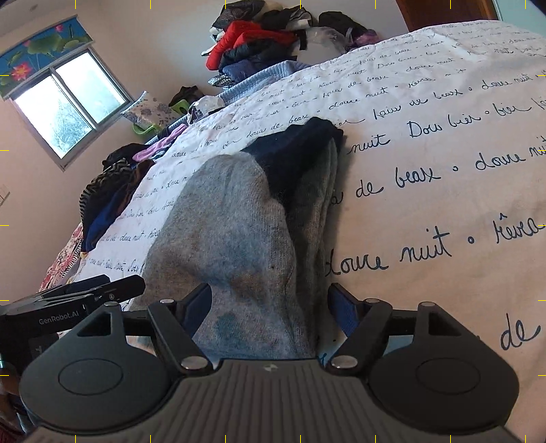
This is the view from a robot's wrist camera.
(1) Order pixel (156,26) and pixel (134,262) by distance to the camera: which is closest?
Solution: pixel (134,262)
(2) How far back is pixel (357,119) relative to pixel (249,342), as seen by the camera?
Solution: approximately 6.1 inches
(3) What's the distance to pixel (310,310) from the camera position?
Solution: approximately 5.4 inches
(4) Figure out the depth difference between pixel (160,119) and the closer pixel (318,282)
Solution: approximately 78.1 inches
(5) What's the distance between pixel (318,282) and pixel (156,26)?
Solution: approximately 125.1 inches
